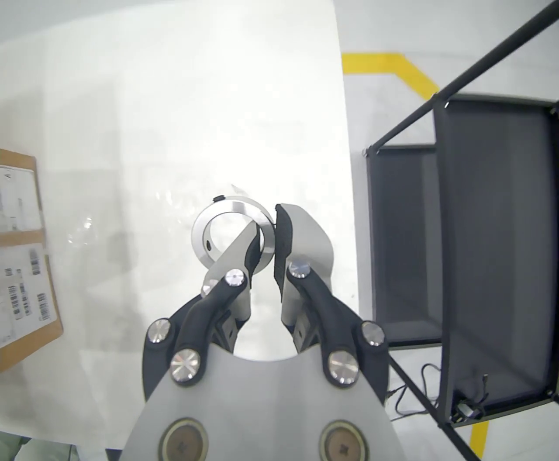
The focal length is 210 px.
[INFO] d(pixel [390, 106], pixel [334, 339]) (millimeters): 1058
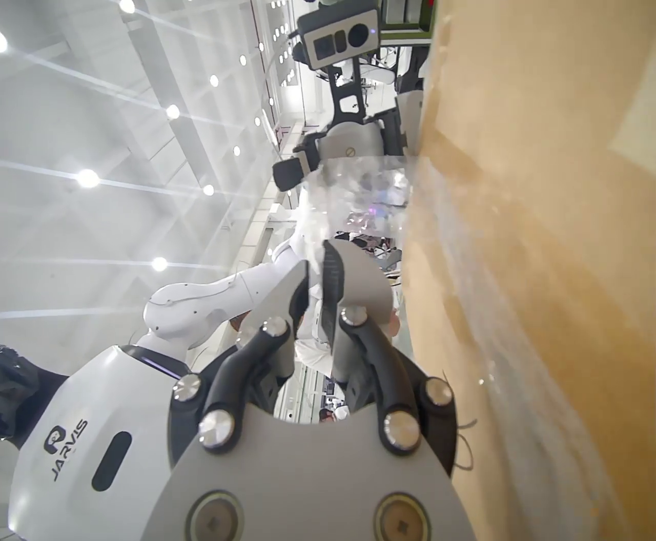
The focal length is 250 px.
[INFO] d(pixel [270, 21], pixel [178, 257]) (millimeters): 5474
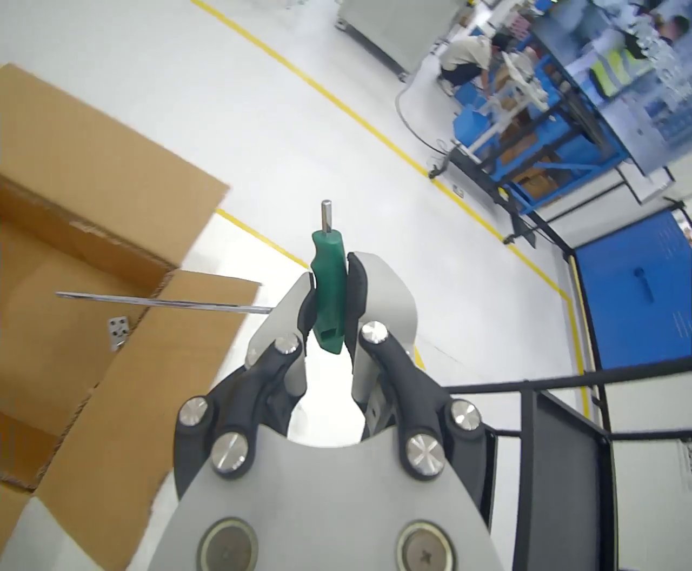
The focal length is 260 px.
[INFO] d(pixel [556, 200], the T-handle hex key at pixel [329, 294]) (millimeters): 3427
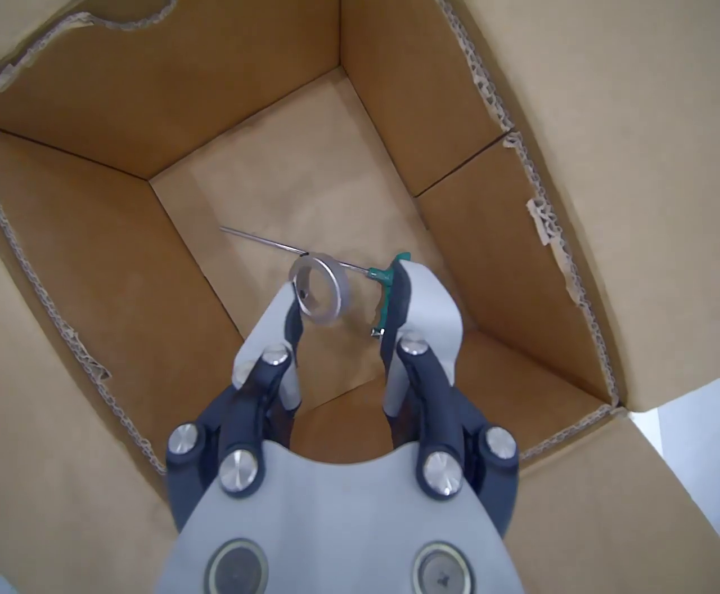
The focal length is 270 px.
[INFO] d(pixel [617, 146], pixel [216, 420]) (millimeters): 178
